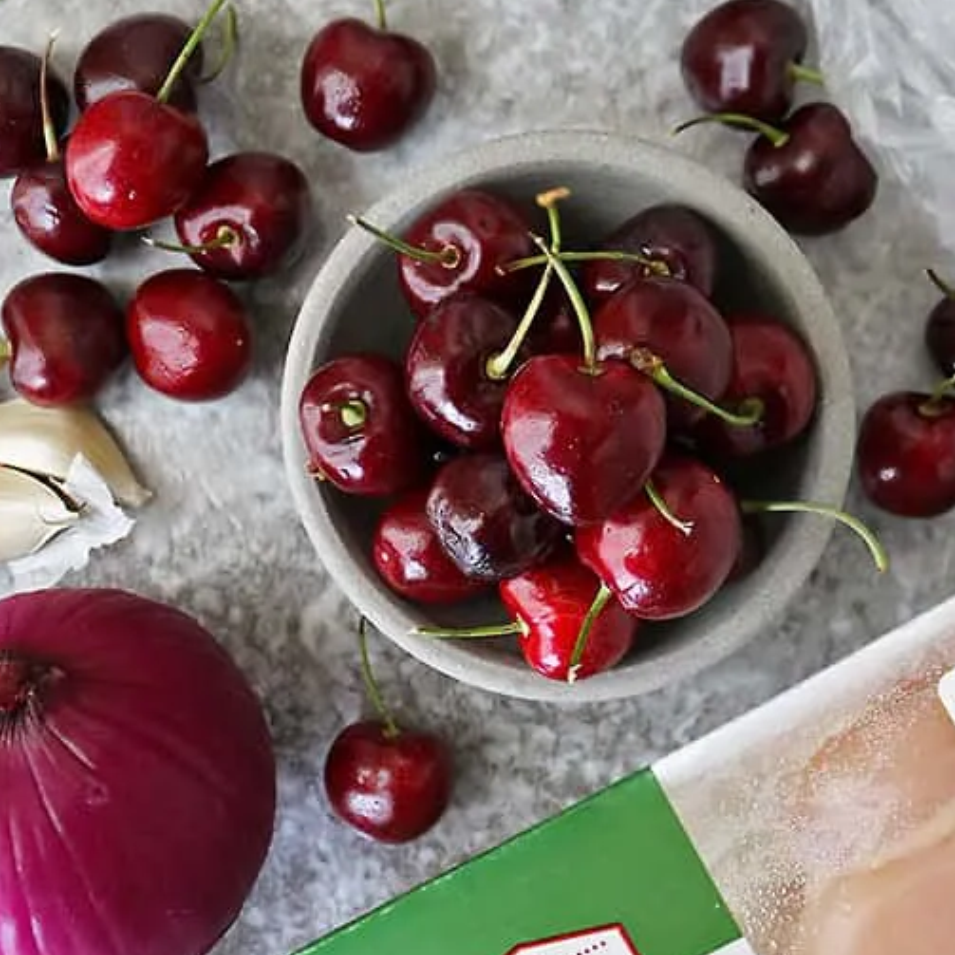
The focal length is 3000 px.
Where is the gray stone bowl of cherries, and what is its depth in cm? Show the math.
Pixel: (566, 416)
Endpoints: (299, 319), (880, 553)
Span in the image = √((880 − 299)² + (553 − 319)²) = 626 px
Actual span ≈ 11.4 cm
Depth = focal length × actual span ÷ span in the image = 3000 × 11.4 ÷ 626 = 54.6 cm
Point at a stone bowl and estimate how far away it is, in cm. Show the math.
Pixel: (587, 215)
Endpoints: (502, 141), (661, 682)
Span in the image = √((661 − 502)² + (682 − 141)²) = 564 px
Actual span ≈ 10.3 cm
Depth = focal length × actual span ÷ span in the image = 3000 × 10.3 ÷ 564 = 54.8 cm
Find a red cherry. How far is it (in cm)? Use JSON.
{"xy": [150, 133], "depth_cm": 57.7}
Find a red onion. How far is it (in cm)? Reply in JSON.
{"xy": [56, 804], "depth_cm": 54.4}
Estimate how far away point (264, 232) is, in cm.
59.2
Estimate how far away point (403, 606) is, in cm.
55.4
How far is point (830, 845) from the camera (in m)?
0.526
